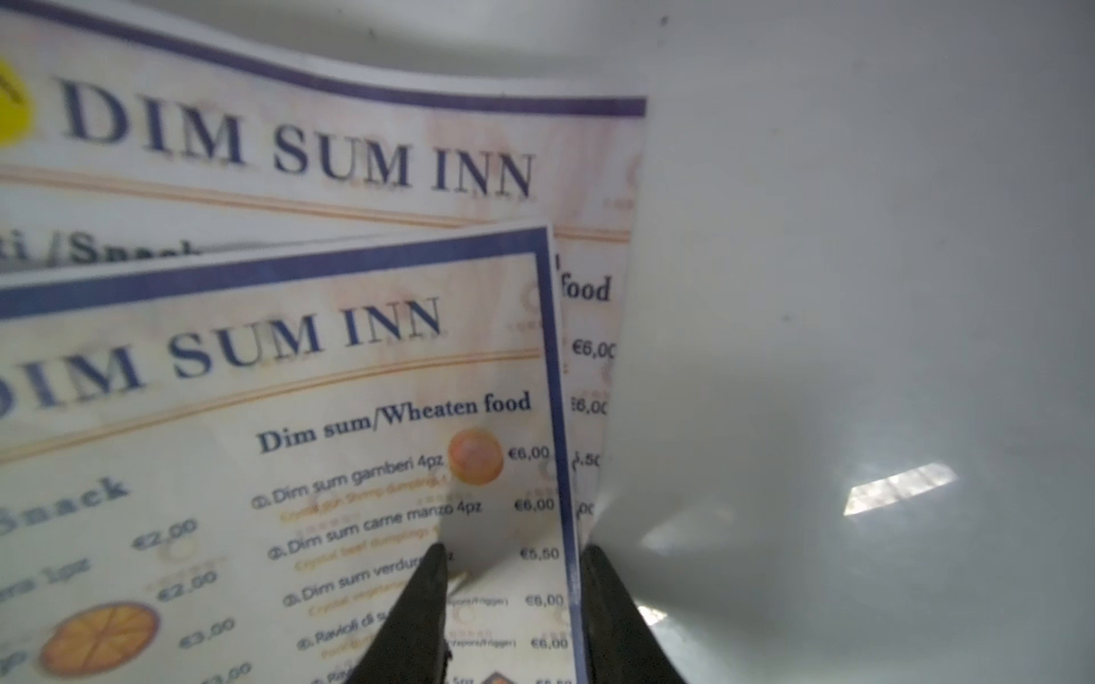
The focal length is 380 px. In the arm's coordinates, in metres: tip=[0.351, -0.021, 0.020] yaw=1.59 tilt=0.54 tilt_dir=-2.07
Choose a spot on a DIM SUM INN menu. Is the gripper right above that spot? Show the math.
DIM SUM INN menu: pixel (271, 416)
Where the gripper would land: (530, 561)
Error right in the image: about -0.041 m
Error up in the image: about 0.040 m
Image right, in the arm's axes = (cos(yaw), sin(yaw)) = (cos(1.59), sin(1.59)) = (-0.019, 1.000)
Image up, in the arm's axes = (-sin(yaw), cos(yaw)) = (-1.000, -0.019)
Move = error right * image right + error up * image up = -0.041 * (-0.019, 1.000) + 0.040 * (-1.000, -0.019) = (-0.039, -0.042) m
Goal = tip + move = (0.351, -0.021) + (-0.039, -0.042) = (0.312, -0.063) m
Length of the move = sqrt((-0.039)^2 + (-0.042)^2) = 0.057 m
Lined up (within 0.02 m)? 0.057 >= 0.02, so no
